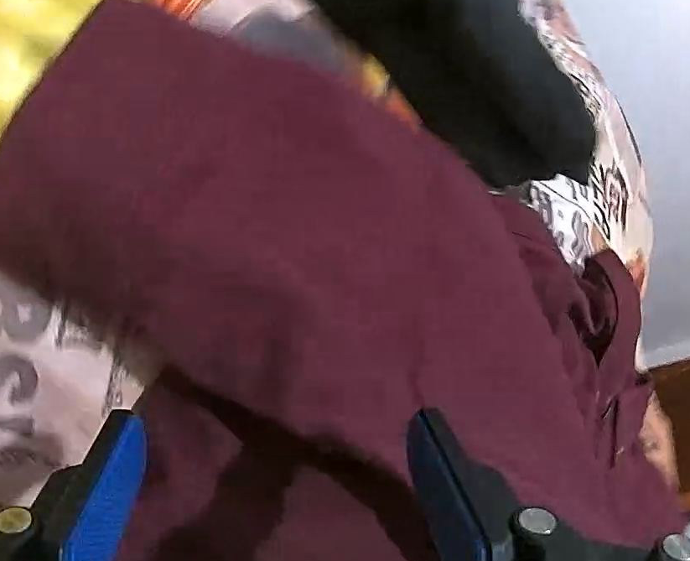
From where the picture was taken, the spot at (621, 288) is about 341 millimetres away.
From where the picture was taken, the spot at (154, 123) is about 158 millimetres away.
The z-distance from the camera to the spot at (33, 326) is 142 millimetres.
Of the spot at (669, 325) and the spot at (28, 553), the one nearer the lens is the spot at (28, 553).
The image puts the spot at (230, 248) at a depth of 155 millimetres.
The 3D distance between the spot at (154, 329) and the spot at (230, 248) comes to 34 millimetres.
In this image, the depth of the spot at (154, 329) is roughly 149 millimetres.
